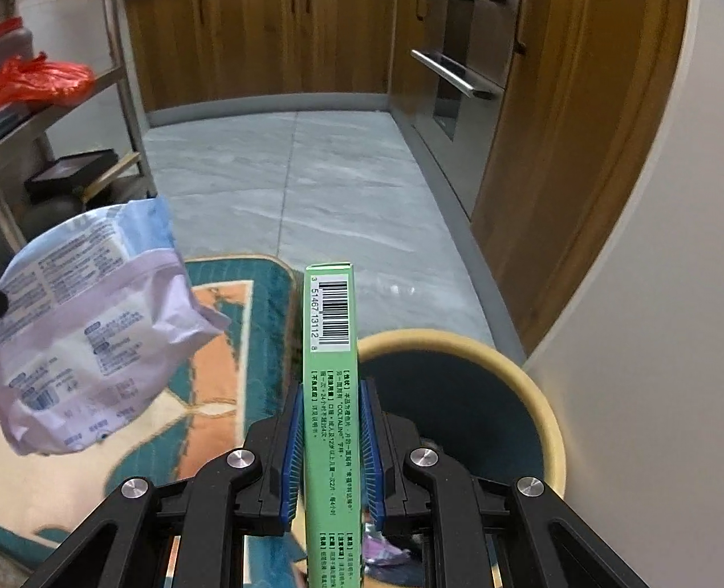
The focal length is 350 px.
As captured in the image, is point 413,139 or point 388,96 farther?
point 388,96

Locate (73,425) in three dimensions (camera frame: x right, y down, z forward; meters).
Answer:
(-0.178, 0.081, 0.152)

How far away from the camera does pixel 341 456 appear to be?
10.2cm

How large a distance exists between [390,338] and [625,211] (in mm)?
244

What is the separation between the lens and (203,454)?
271 mm

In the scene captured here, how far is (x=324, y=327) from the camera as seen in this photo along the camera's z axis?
4.75 inches

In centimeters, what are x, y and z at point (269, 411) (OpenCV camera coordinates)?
(-8.9, 11.5, 32.1)

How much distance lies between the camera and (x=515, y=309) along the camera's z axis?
0.577 m

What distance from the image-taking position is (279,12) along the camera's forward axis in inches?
44.03

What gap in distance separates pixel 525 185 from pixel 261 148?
1014 mm

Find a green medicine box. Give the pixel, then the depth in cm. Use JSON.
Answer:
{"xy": [330, 414], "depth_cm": 10.8}

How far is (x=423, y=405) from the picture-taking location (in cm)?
40.7

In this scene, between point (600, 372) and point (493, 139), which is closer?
point (600, 372)

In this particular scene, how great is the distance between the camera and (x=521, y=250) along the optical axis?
0.547m

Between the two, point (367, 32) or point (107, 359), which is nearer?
point (107, 359)

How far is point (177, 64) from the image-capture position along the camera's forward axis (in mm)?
1210

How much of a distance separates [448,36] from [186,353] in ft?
3.088

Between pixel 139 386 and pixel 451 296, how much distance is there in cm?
67.0
